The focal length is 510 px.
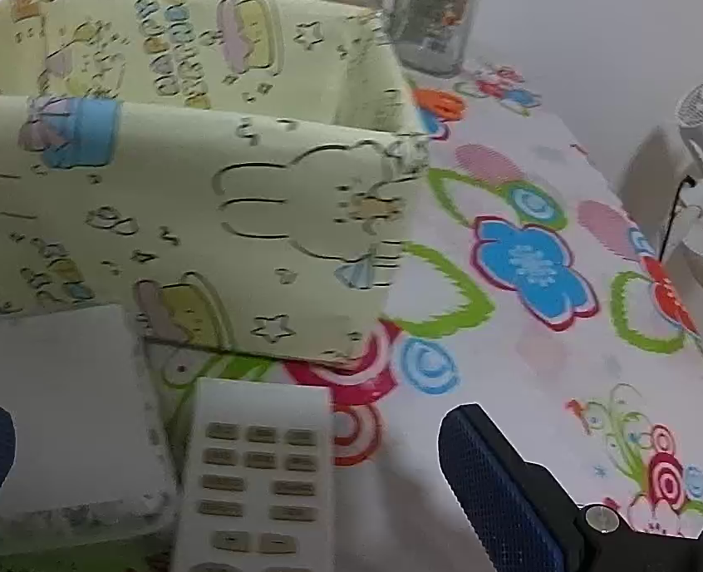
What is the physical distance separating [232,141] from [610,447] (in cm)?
19.6

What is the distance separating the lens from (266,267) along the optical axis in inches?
6.05

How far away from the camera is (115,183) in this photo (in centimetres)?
12.8

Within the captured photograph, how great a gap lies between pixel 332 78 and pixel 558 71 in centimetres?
49.5

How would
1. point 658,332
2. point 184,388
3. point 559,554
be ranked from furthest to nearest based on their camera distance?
point 658,332 → point 184,388 → point 559,554

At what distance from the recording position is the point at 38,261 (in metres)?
0.148

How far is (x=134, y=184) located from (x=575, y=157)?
380mm

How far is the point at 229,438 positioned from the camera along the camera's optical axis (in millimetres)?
146

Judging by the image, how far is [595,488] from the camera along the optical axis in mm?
183

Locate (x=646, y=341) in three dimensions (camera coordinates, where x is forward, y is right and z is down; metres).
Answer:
(0.253, 0.169, 0.032)

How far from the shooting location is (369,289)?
0.533ft

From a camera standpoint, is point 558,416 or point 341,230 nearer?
point 341,230

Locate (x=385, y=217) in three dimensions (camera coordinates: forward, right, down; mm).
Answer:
(143, 10, -19)

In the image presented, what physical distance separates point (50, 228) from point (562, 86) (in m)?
0.673

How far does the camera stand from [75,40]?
226 mm

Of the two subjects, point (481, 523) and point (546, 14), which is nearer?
point (481, 523)

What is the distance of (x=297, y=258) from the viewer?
0.151 m

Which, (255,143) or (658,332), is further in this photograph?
(658,332)

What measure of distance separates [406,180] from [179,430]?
4.35 inches

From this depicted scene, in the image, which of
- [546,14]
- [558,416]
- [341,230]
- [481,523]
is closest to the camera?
[481,523]

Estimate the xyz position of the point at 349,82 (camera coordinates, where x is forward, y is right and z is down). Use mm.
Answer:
(246, 2, -102)

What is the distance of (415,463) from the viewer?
17.6 centimetres

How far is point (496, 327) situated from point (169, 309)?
0.147m
